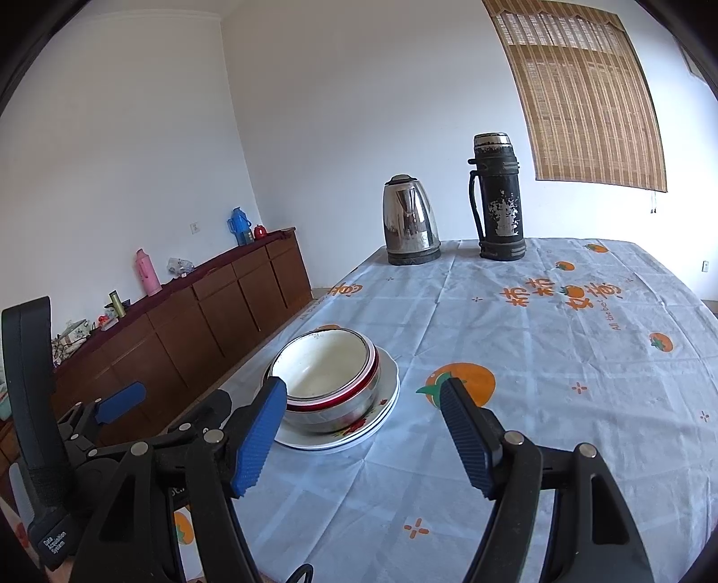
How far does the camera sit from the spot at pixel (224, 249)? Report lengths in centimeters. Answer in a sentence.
Measured from the camera, the spot at pixel (224, 249) is 238 cm away.
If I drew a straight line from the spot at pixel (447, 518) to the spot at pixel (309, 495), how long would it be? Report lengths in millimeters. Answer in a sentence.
The distance separating the spot at pixel (447, 518) and the spot at pixel (309, 495) is roughly 133 mm.
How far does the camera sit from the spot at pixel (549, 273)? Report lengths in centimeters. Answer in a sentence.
Relative to the camera, the spot at pixel (549, 273) sits at a depth of 52 cm.
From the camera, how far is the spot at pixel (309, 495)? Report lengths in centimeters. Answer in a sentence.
In this image, the depth of the spot at pixel (309, 495) is roughly 22 cm.
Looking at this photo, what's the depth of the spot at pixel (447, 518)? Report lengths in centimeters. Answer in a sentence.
Along the camera's viewing axis, the spot at pixel (447, 518) is 18 cm out.
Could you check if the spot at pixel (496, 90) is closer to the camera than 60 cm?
No.
